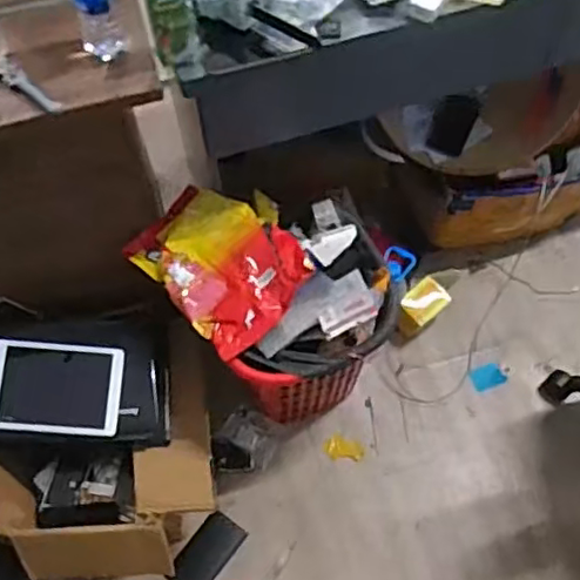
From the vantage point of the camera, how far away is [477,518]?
1410 mm

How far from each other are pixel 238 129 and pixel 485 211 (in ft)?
1.797

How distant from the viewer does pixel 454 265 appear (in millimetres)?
1646

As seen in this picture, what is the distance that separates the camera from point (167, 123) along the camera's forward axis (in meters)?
1.744

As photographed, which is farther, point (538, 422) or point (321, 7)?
point (538, 422)

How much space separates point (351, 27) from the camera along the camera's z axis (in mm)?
1056

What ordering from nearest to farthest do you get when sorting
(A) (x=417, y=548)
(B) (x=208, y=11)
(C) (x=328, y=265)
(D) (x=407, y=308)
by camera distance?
(B) (x=208, y=11)
(C) (x=328, y=265)
(A) (x=417, y=548)
(D) (x=407, y=308)

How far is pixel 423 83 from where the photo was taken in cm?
145.1

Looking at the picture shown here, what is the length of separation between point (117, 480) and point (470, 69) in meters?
1.047

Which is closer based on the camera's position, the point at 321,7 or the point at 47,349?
the point at 321,7

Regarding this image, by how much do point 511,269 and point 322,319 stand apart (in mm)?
637

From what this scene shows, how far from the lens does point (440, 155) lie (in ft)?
4.948

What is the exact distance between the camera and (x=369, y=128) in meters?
1.515

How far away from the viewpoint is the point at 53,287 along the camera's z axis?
52.63 inches

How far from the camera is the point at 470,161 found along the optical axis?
151.6 centimetres

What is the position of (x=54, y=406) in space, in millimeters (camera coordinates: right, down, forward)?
(-435, 216, 1290)

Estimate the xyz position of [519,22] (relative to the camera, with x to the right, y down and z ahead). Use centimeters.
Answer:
(42.0, -48.3, 139.5)

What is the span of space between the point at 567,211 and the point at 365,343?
2.404ft

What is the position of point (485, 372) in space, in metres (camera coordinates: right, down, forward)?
(0.427, 0.184, 1.565)

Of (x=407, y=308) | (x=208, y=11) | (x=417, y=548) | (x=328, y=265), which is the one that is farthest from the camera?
(x=407, y=308)

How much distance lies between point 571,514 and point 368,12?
101.4 centimetres

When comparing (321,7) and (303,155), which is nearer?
(321,7)

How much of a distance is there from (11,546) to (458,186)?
1135 millimetres
